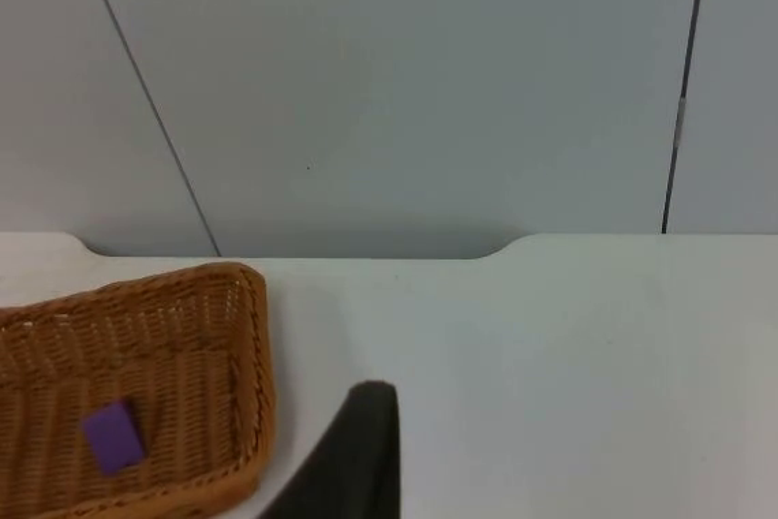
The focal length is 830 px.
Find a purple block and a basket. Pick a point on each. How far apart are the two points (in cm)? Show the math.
Purple block: at (113, 435), depth ≈ 58.7 cm
Basket: at (206, 316), depth ≈ 65.5 cm
Gap in the image plane ≈ 8.7 cm
Depth gap = 65.5 − 58.7 = 6.8 cm
Straight-line distance = √(gap in the image plane² + depth gap²) = √(8.7² + 6.8²) = 11.0 cm
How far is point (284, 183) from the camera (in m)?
0.711
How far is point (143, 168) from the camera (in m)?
0.717
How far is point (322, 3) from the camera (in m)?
0.572
